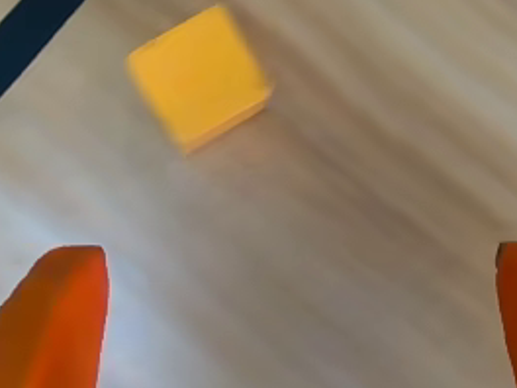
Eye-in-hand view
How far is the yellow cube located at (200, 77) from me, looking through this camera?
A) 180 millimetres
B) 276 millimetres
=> B
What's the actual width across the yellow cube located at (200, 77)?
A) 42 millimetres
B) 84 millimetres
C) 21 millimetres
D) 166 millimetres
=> A
